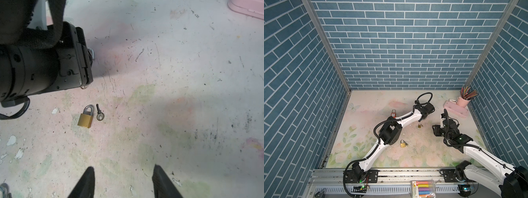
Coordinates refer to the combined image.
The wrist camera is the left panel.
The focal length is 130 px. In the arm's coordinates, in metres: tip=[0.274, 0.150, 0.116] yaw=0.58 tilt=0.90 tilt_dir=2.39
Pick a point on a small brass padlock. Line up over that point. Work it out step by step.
Small brass padlock: at (85, 119)
Spot straight below the gripper: (142, 165)
Gap right in the picture ≈ -0.088 m
Gap up in the picture ≈ 0.065 m
Picture right, in the arm's axes = (cos(yaw), sin(yaw)) = (cos(0.58), sin(0.58)) = (0.836, 0.548)
Picture up, in the arm's axes = (-sin(yaw), cos(yaw)) = (-0.548, 0.836)
Move = gap right × picture right + gap up × picture up = -0.088 × (0.836, 0.548) + 0.065 × (-0.548, 0.836) = (-0.109, 0.006) m
Target = tip + move = (0.274, 0.150) + (-0.109, 0.006) = (0.165, 0.156) m
Distance to move = √((-0.109)² + 0.006²) = 0.109 m
Lined up already (within 0.02 m)? 0.109 ≥ 0.02, so no
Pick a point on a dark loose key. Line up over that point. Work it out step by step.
Dark loose key: at (99, 114)
Spot straight below the gripper: (142, 165)
Gap right in the picture ≈ -0.067 m
Gap up in the picture ≈ 0.074 m
Picture right, in the arm's axes = (cos(yaw), sin(yaw)) = (cos(0.58), sin(0.58)) = (0.836, 0.548)
Picture up, in the arm's axes = (-sin(yaw), cos(yaw)) = (-0.548, 0.836)
Move = gap right × picture right + gap up × picture up = -0.067 × (0.836, 0.548) + 0.074 × (-0.548, 0.836) = (-0.097, 0.025) m
Target = tip + move = (0.274, 0.150) + (-0.097, 0.025) = (0.177, 0.175) m
Distance to move = √((-0.097)² + 0.025²) = 0.100 m
Lined up already (within 0.02 m)? 0.100 ≥ 0.02, so no
